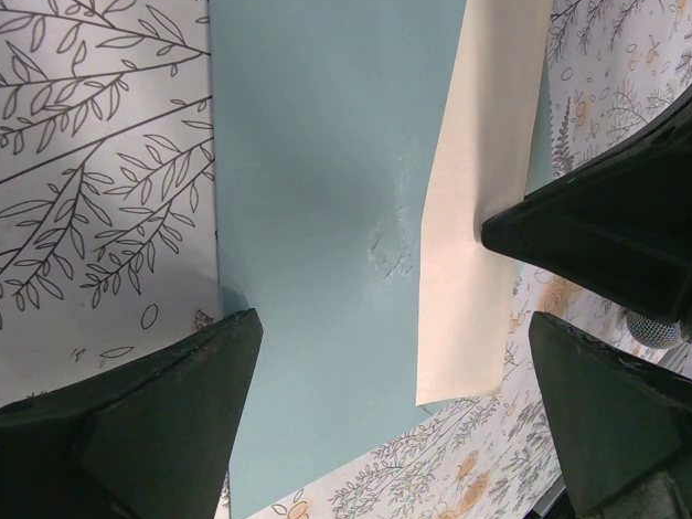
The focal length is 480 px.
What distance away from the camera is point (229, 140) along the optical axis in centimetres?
13.3

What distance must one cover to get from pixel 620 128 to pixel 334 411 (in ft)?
0.77

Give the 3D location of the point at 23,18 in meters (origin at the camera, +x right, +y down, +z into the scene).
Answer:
(-0.063, -0.048, 0.100)

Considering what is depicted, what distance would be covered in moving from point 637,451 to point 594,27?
21.8 cm

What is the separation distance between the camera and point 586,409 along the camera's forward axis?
99 millimetres

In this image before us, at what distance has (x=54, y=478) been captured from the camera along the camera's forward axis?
6.7 centimetres

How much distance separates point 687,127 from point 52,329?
0.607ft

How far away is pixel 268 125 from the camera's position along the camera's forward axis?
138 millimetres

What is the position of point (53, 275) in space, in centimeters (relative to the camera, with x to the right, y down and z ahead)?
(-6.9, 0.4, 11.9)

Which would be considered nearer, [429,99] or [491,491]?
[429,99]

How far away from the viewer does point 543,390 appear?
5.13 inches

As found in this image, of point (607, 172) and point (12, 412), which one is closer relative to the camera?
point (12, 412)

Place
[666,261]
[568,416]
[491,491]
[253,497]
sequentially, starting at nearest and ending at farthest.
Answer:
1. [568,416]
2. [666,261]
3. [253,497]
4. [491,491]

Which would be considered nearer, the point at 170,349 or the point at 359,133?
the point at 170,349

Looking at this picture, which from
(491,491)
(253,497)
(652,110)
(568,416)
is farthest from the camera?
(491,491)

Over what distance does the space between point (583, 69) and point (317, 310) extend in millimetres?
180

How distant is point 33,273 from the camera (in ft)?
0.38

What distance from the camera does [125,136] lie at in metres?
0.12

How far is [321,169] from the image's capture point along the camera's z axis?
15.4 cm

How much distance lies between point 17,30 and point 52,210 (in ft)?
0.12

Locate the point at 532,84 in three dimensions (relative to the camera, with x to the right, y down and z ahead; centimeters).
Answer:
(8.3, -7.8, 20.4)

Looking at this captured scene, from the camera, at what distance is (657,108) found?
0.30 metres

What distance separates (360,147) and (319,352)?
0.254 feet
